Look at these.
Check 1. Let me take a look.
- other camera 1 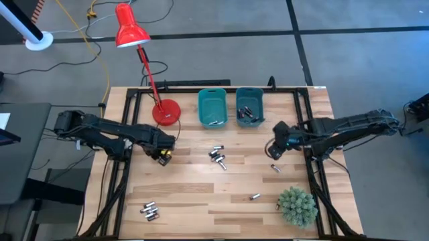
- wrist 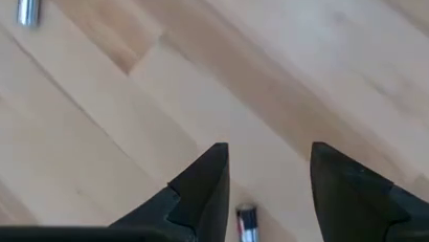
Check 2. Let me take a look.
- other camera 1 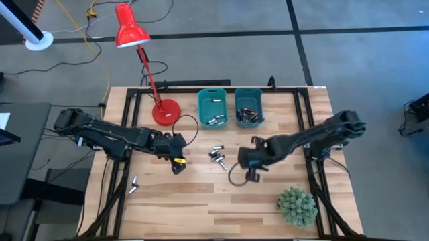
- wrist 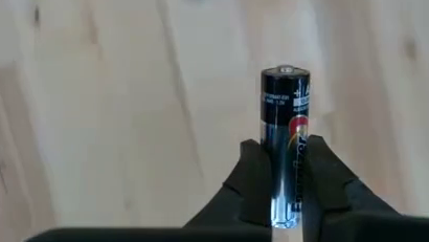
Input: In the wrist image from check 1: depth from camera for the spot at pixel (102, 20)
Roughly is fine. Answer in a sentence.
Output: Relative to the camera, the spot at pixel (102, 20) sits at a depth of 0.26 meters.
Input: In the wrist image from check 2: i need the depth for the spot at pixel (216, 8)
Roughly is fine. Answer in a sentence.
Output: The spot at pixel (216, 8) has a depth from the camera of 0.20 meters.
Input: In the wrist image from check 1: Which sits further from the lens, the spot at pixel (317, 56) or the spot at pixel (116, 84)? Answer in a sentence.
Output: Seen from the camera, of the spot at pixel (116, 84) and the spot at pixel (317, 56) the further one is the spot at pixel (116, 84).
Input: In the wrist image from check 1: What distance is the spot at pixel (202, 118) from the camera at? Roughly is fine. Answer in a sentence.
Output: From the look of it, the spot at pixel (202, 118) is 0.24 meters from the camera.
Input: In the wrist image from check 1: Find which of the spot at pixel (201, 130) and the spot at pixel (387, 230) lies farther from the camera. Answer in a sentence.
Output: From the camera's viewpoint, the farther of the spot at pixel (201, 130) and the spot at pixel (387, 230) is the spot at pixel (201, 130).
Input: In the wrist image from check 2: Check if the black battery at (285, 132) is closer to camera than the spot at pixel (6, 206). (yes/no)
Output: yes
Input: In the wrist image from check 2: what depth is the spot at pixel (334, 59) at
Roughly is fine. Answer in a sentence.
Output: The distance between the lens and the spot at pixel (334, 59) is 0.20 meters.
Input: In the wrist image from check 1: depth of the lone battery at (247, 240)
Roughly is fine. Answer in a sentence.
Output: Relative to the camera, the lone battery at (247, 240) sits at a depth of 0.23 meters.
